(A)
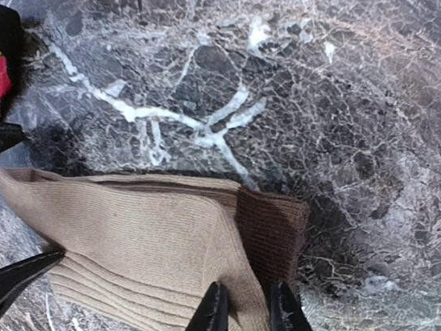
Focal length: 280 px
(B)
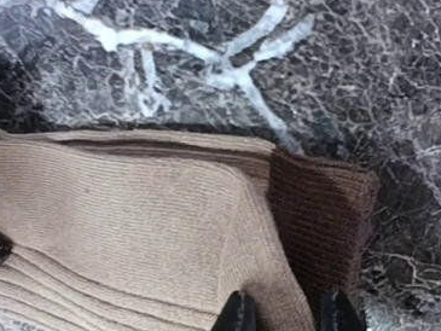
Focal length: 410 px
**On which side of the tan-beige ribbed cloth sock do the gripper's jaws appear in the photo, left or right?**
right

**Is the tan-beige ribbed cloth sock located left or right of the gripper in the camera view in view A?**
left

